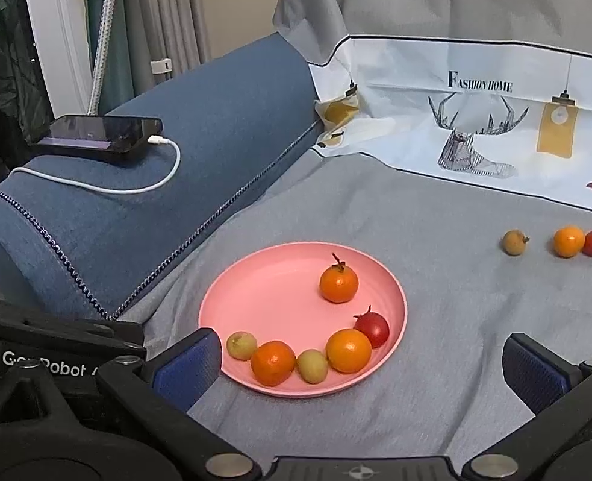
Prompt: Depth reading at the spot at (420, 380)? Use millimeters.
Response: 367mm.

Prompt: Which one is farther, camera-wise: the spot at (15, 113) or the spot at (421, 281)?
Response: The spot at (15, 113).

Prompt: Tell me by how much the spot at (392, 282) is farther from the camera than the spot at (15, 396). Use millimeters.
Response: 360mm.

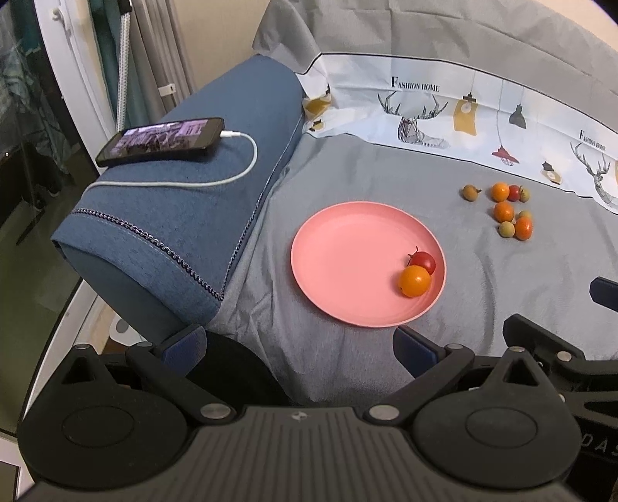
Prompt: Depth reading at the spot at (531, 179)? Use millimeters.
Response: 476mm.

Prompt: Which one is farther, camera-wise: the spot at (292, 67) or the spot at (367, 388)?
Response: The spot at (292, 67).

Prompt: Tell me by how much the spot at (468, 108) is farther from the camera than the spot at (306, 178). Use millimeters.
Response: 87mm.

